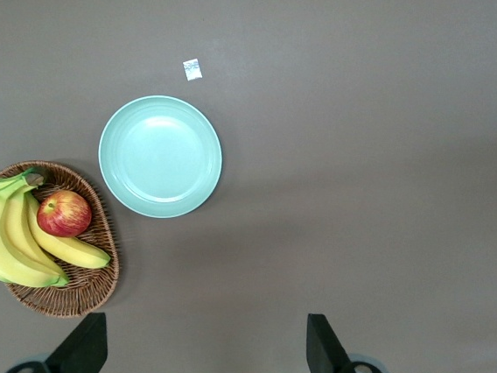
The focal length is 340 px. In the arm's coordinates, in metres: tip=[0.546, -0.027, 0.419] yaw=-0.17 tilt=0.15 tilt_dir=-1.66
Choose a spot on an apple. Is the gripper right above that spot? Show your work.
Apple: at (64, 215)
Spot straight below the gripper: (220, 172)
Error right in the picture: about -0.237 m
Error up in the picture: about -0.051 m
Picture right, in the arm's axes = (cos(yaw), sin(yaw)) = (cos(-0.17), sin(-0.17)) = (0.986, -0.169)
Picture up, in the arm's axes = (-sin(yaw), cos(yaw)) = (0.169, 0.986)
Move = error right * picture right + error up * picture up = -0.237 * (0.986, -0.169) + (-0.051) * (0.169, 0.986) = (-0.242, -0.010) m
Goal = tip + move = (0.546, -0.027) + (-0.242, -0.010) = (0.304, -0.037) m
Length of the move = sqrt((-0.242)^2 + (-0.010)^2) = 0.242 m
Lined up (within 0.02 m)? 0.242 >= 0.02, so no
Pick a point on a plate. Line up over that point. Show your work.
Plate: at (159, 149)
Spot straight below the gripper: (220, 172)
Error right in the picture: about -0.100 m
Error up in the picture: about 0.039 m
Picture right, in the arm's axes = (cos(yaw), sin(yaw)) = (cos(-0.17), sin(-0.17)) = (0.986, -0.169)
Picture up, in the arm's axes = (-sin(yaw), cos(yaw)) = (0.169, 0.986)
Move = error right * picture right + error up * picture up = -0.100 * (0.986, -0.169) + 0.039 * (0.169, 0.986) = (-0.092, 0.055) m
Goal = tip + move = (0.546, -0.027) + (-0.092, 0.055) = (0.454, 0.028) m
Length of the move = sqrt((-0.092)^2 + 0.055^2) = 0.107 m
Lined up to begin with (within 0.02 m)? 0.107 >= 0.02, so no
